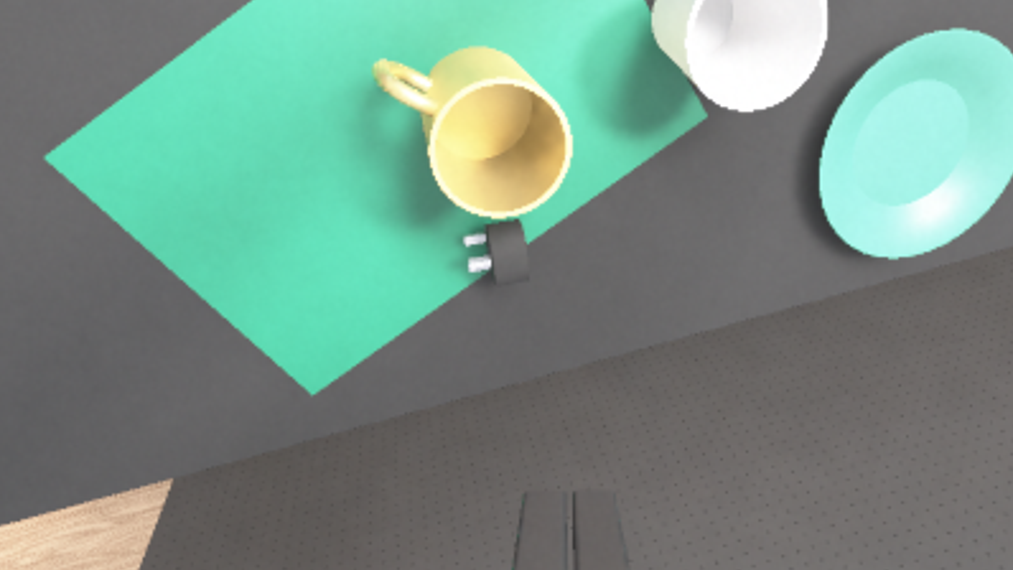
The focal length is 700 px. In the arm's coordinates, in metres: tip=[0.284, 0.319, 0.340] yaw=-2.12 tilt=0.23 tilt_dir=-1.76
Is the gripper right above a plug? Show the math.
Plug: pixel (502, 253)
Spot straight below the gripper: (427, 64)
Gap right in the picture ~ 0.037 m
Gap up in the picture ~ -0.125 m
Picture right, in the arm's axes = (cos(yaw), sin(yaw)) = (cos(-2.12), sin(-2.12)) = (-0.522, -0.853)
Picture up, in the arm's axes = (-sin(yaw), cos(yaw)) = (0.853, -0.522)
Move = gap right * picture right + gap up * picture up = 0.037 * (-0.522, -0.853) + (-0.125) * (0.853, -0.522) = (-0.126, 0.034) m
Goal = tip + move = (0.284, 0.319) + (-0.126, 0.034) = (0.158, 0.353) m
Distance to move = sqrt((-0.126)**2 + 0.034**2) = 0.131 m
Lined up (within 0.02 m)? 0.131 >= 0.02, so no
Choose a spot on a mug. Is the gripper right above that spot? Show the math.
Mug: pixel (484, 128)
Spot straight below the gripper: (427, 64)
Gap right in the picture ~ 0.034 m
Gap up in the picture ~ -0.045 m
Picture right, in the arm's axes = (cos(yaw), sin(yaw)) = (cos(-2.12), sin(-2.12)) = (-0.522, -0.853)
Picture up, in the arm's axes = (-sin(yaw), cos(yaw)) = (0.853, -0.522)
Move = gap right * picture right + gap up * picture up = 0.034 * (-0.522, -0.853) + (-0.045) * (0.853, -0.522) = (-0.056, -0.006) m
Goal = tip + move = (0.284, 0.319) + (-0.056, -0.006) = (0.228, 0.313) m
Distance to move = sqrt((-0.056)**2 + (-0.006)**2) = 0.056 m
Lined up (within 0.02 m)? 0.056 >= 0.02, so no
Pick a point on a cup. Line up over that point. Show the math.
Cup: pixel (744, 26)
Spot straight below the gripper: (427, 64)
Gap right in the picture ~ 0.215 m
Gap up in the picture ~ 0.015 m
Picture right, in the arm's axes = (cos(yaw), sin(yaw)) = (cos(-2.12), sin(-2.12)) = (-0.522, -0.853)
Picture up, in the arm's axes = (-sin(yaw), cos(yaw)) = (0.853, -0.522)
Move = gap right * picture right + gap up * picture up = 0.215 * (-0.522, -0.853) + 0.015 * (0.853, -0.522) = (-0.099, -0.191) m
Goal = tip + move = (0.284, 0.319) + (-0.099, -0.191) = (0.185, 0.128) m
Distance to move = sqrt((-0.099)**2 + (-0.191)**2) = 0.215 m
Lined up before moving (within 0.02 m)? 0.215 >= 0.02, so no
